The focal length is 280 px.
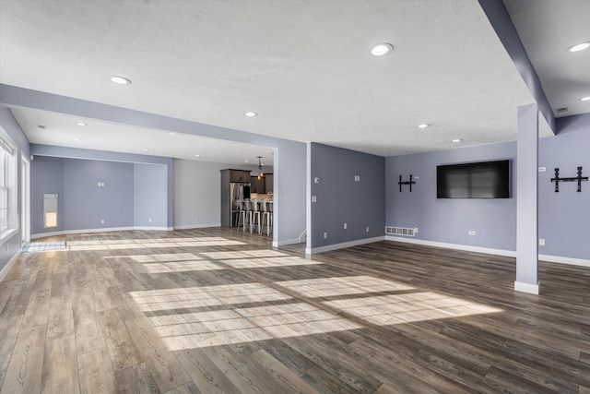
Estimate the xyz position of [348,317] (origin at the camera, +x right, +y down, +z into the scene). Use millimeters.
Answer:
(532, 1190, 2711)

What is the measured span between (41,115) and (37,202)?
502cm

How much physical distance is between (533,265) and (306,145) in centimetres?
444

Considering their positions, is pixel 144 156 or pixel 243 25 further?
pixel 144 156

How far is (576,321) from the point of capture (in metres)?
2.63

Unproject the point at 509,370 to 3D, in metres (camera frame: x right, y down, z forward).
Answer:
(1.47, 1.19, 1.89)

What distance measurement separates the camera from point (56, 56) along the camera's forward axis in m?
2.33

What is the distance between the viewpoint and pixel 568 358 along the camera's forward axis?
2.04 meters

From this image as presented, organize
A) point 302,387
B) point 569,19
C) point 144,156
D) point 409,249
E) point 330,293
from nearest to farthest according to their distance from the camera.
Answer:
point 302,387, point 569,19, point 330,293, point 409,249, point 144,156

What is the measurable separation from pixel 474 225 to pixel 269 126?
16.5 feet

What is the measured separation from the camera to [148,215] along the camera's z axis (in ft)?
31.7

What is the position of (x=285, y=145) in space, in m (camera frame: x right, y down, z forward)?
(-0.22, -1.18, 6.27)

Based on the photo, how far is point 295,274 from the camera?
424cm

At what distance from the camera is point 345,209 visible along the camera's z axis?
6570mm

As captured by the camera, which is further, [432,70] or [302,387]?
[432,70]

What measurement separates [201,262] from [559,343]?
4695 millimetres

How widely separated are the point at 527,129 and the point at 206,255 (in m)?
5.51

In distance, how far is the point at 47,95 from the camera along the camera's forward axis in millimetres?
3242

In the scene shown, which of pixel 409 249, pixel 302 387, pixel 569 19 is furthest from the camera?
pixel 409 249

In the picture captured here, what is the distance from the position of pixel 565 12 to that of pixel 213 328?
3.78 metres

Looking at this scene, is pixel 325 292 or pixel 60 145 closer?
pixel 325 292

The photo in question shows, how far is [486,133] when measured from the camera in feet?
16.2

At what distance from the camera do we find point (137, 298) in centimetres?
321
